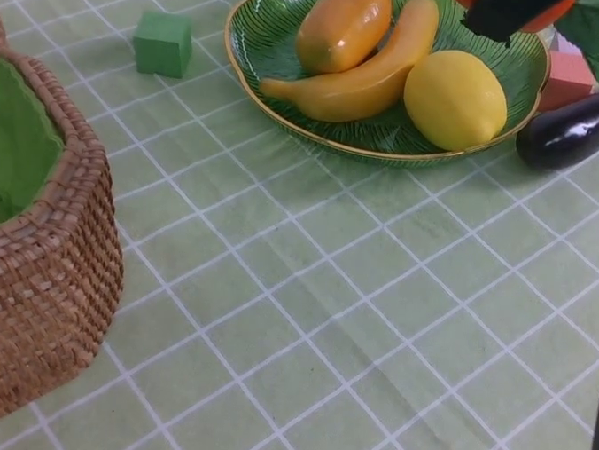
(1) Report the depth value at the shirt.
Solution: I don't see any shirt in this image.
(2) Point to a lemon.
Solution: (457, 98)
